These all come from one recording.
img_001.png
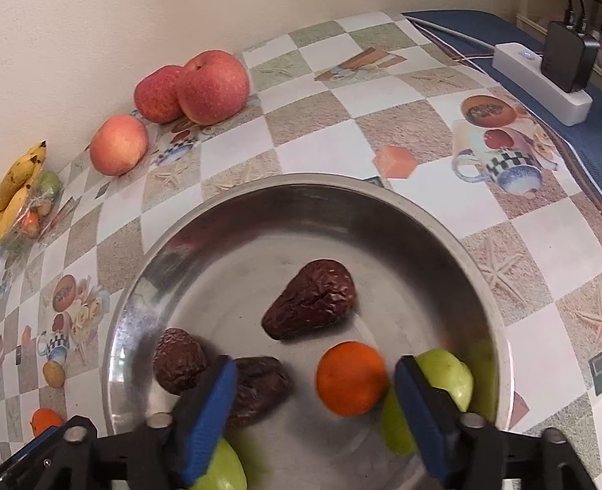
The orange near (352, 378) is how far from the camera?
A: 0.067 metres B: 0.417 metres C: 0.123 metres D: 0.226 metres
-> C
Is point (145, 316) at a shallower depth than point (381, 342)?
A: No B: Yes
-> A
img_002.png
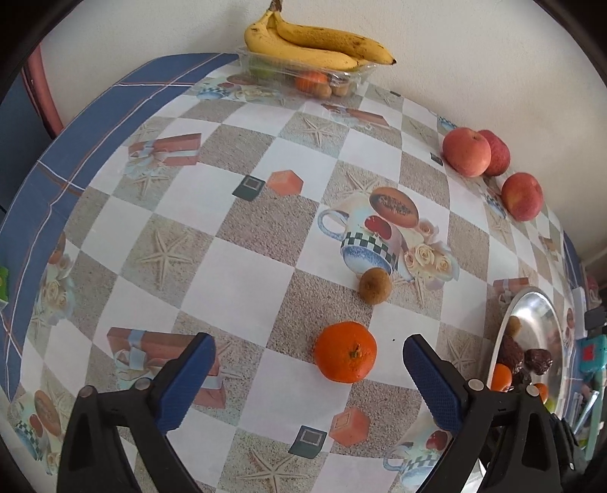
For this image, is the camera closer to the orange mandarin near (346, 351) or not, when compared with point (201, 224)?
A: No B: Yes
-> B
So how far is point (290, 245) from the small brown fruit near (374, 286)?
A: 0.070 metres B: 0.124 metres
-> A
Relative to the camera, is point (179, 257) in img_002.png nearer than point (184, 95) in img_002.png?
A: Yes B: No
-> A
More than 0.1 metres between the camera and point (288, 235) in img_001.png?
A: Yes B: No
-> A
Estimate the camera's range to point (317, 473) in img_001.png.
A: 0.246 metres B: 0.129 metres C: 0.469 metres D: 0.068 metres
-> B
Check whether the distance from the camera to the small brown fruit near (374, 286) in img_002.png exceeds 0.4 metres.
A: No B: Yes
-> A
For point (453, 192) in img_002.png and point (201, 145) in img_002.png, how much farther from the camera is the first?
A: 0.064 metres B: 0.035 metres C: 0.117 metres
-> B
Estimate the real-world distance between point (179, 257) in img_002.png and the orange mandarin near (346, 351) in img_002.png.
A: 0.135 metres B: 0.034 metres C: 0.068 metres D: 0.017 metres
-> A
